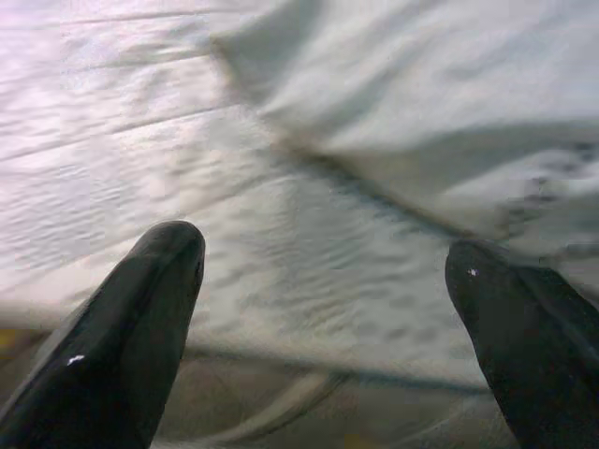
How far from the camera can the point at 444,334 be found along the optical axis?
0.202 meters

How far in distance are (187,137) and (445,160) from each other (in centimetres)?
17.9

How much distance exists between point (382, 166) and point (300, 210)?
0.188 feet

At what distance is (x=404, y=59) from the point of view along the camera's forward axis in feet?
0.703

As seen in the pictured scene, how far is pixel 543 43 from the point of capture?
19.0cm

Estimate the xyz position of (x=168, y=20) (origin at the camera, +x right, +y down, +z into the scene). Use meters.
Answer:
(-0.157, -0.234, 0.434)

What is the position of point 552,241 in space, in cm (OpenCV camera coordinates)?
(13.4, 0.9, 20.8)

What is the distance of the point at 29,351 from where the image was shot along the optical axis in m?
0.166

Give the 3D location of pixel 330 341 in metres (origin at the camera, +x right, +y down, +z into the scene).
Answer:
(0.012, 0.057, 0.186)

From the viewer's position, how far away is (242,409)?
0.580ft

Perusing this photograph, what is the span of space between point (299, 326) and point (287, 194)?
3.84 inches

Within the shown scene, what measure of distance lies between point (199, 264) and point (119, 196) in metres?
0.155

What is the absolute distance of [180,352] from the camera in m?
0.085

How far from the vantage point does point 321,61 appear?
23.3 cm

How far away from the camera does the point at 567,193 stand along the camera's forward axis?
7.37 inches

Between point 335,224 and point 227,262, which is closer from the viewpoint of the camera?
point 227,262

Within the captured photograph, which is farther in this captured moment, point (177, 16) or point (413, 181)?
point (177, 16)

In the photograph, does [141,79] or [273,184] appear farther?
[141,79]

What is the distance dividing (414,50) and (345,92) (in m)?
0.043

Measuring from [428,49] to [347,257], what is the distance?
124 mm

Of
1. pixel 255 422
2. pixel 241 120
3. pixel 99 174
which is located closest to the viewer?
pixel 255 422

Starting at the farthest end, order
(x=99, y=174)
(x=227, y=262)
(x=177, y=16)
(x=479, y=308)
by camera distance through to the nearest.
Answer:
1. (x=177, y=16)
2. (x=99, y=174)
3. (x=227, y=262)
4. (x=479, y=308)

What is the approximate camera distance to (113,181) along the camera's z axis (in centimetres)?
23.5
